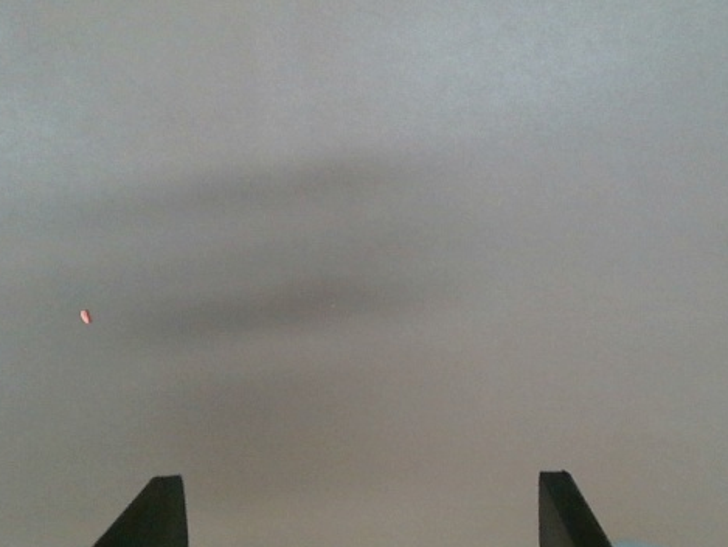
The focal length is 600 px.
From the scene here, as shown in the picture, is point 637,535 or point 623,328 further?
point 637,535

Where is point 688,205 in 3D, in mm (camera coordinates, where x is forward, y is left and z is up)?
(502, -282, 59)

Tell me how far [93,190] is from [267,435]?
280 mm

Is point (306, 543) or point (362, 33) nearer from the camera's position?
point (362, 33)

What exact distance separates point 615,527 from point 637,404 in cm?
13.9

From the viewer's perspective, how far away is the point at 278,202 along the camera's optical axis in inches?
21.01

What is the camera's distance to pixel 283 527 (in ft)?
2.058

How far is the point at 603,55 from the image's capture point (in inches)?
18.70

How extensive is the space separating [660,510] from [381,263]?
0.378 meters

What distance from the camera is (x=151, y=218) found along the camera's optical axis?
0.547m

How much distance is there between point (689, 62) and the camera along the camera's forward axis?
47.1 centimetres

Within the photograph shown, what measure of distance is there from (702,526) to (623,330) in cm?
23.4

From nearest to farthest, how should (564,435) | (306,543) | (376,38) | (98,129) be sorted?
(376,38) < (98,129) < (564,435) < (306,543)

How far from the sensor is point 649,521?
591 millimetres

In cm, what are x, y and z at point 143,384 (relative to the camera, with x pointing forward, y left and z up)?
(59.5, 21.2, -10.7)

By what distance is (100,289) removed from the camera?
22.48 inches

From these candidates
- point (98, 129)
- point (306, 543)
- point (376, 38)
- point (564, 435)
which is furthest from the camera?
point (306, 543)

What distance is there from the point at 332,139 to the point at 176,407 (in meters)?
0.303

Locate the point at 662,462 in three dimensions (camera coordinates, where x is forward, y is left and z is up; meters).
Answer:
(0.572, -0.292, -0.185)

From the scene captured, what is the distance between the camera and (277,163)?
52.4 centimetres

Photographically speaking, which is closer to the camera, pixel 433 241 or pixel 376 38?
pixel 376 38

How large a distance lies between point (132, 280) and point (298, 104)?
0.224 metres

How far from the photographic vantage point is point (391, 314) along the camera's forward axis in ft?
1.816
